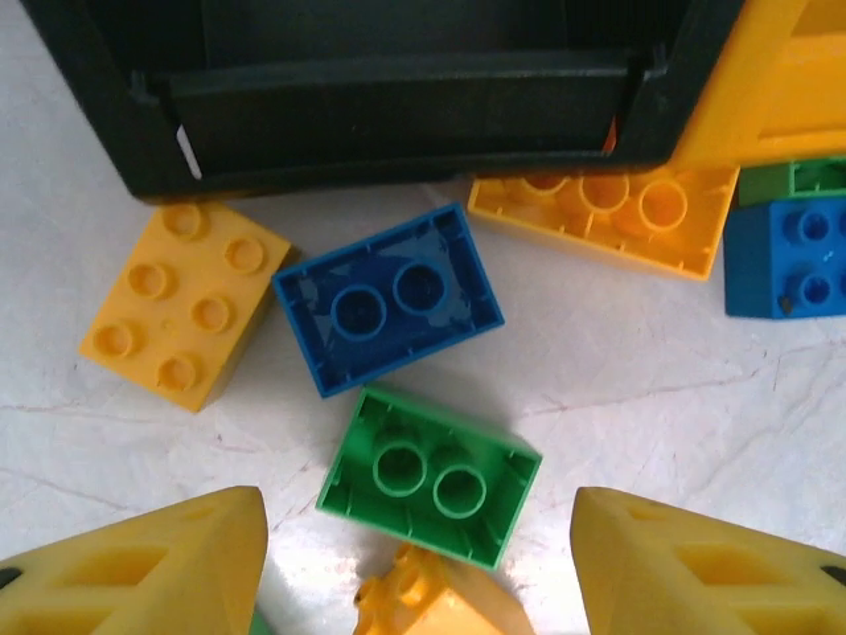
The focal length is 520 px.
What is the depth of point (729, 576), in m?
0.070
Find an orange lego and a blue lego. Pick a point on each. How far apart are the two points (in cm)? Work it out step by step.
Orange lego: pixel (180, 314), depth ≈ 12.2 cm
Blue lego: pixel (398, 296), depth ≈ 12.5 cm
Difference across the image ≈ 5.2 cm
Depth difference = 12.5 - 12.2 = 0.3 cm
Total distance = √(difference across the image² + depth difference²) = √(5.2² + 0.3²) = 5.2 cm
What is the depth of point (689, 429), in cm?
15.5
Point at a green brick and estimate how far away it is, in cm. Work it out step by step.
Location: (424, 472)
Edge pixels: (342, 443), (520, 508)
Apparent span = √((520 - 342)² + (508 - 443)²) = 189 px
Real span ≈ 4.7 cm
Depth = focal length × real span / apparent span = 520 × 4.7 / 189 = 12.9 cm
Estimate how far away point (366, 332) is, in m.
0.125
